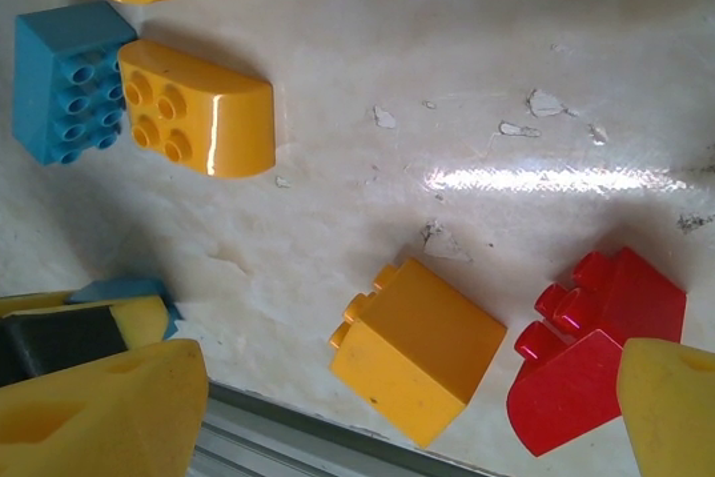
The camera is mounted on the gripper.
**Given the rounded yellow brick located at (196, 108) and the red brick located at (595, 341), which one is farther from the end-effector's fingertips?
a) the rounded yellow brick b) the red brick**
a

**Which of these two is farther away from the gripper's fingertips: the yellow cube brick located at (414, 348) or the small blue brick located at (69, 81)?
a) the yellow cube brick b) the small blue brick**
b

